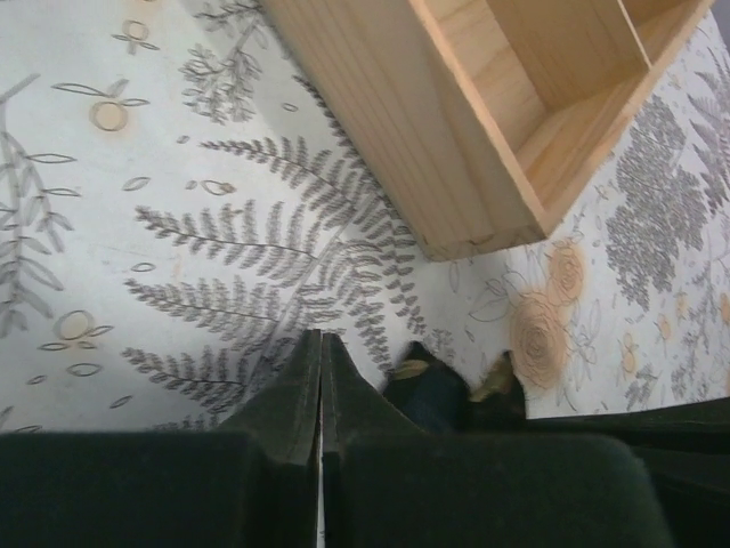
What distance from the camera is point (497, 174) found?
5.72 inches

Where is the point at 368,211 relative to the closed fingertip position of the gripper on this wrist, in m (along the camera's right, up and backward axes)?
(0.014, 0.042, -0.026)

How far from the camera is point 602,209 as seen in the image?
272 mm

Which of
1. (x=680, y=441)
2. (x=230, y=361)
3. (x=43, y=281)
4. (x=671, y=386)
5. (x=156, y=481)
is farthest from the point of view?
(x=671, y=386)

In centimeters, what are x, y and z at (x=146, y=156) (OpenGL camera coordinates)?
(-6.0, 3.2, -13.0)

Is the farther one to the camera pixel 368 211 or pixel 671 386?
pixel 671 386

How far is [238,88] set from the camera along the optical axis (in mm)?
150

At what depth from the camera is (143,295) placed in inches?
4.91

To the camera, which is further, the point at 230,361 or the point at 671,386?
the point at 671,386

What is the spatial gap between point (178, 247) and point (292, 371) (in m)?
0.05

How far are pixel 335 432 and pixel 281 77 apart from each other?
125mm

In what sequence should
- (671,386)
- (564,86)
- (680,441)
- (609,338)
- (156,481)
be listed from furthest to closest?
(671,386), (609,338), (564,86), (680,441), (156,481)

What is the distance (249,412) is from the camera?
3.29 inches

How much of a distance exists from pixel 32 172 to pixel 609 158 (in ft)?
0.92

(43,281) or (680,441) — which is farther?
(680,441)

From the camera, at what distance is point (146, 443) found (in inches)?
1.26

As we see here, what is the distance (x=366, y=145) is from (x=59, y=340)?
0.364 feet

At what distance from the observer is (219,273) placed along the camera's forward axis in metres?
0.14

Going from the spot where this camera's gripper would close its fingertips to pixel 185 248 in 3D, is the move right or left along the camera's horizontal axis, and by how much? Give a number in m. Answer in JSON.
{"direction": "left", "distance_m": 0.037}

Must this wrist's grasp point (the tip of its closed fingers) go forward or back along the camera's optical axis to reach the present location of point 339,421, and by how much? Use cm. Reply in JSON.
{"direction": "back", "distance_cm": 6.9}

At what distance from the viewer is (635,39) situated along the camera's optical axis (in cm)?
20.4

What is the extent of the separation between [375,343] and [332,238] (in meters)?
0.04

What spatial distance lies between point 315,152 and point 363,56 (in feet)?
0.11

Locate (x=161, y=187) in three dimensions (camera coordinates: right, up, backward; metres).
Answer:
(-0.056, 0.024, -0.132)

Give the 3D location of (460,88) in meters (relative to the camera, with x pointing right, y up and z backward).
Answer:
(0.026, 0.050, -0.135)

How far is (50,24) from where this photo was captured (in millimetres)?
120

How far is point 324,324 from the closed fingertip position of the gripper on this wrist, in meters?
0.009
